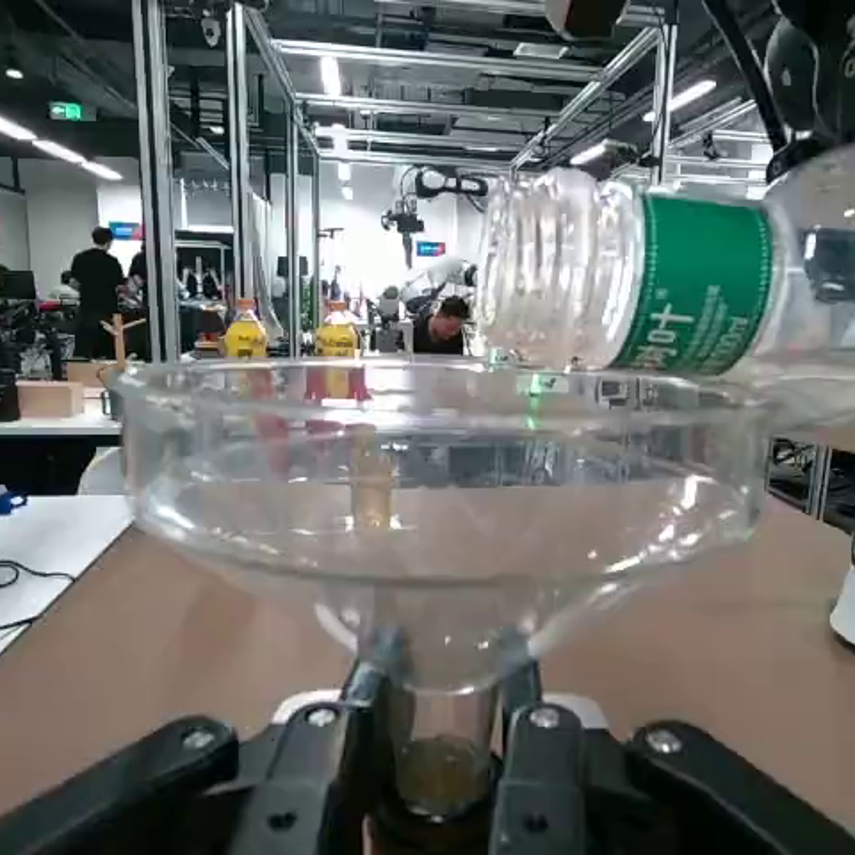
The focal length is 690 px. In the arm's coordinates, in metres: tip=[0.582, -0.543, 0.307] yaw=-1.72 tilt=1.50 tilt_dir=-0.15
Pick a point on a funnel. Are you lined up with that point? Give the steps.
Funnel: at (275, 501)
Going straight down, the gripper lands: below the image
Error right in the image ≈ -0.023 m
Error up in the image ≈ -0.047 m (measured parallel to the ground, though from here the point appears above the landing spot)
Image right, in the arm's axes = (cos(yaw), sin(yaw)) = (cos(-1.72), sin(-1.72)) = (-0.149, -0.989)
Image up, in the arm's axes = (-sin(yaw), cos(yaw)) = (0.989, -0.149)
Move = error right * image right + error up * image up = -0.023 * (-0.149, -0.989) + (-0.047) * (0.989, -0.149) = (-0.043, 0.030) m
Target = tip + move = (0.582, -0.543) + (-0.043, 0.030) = (0.539, -0.513) m
Length of the move = sqrt((-0.043)^2 + 0.030^2) = 0.052 m
Lined up (within 0.02 m)? 0.052 >= 0.02, so no
